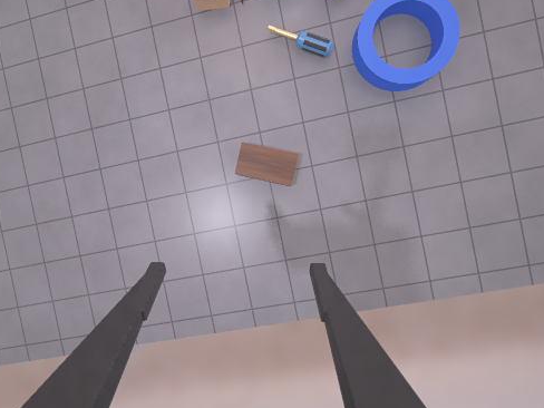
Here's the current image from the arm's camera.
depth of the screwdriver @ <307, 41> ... 12.3 inches
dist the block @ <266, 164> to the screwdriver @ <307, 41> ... 6.0 inches
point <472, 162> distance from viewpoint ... 13.2 inches
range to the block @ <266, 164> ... 12.3 inches
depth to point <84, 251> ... 13.8 inches
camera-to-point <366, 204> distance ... 13.4 inches
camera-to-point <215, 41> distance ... 13.1 inches
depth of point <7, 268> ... 14.0 inches
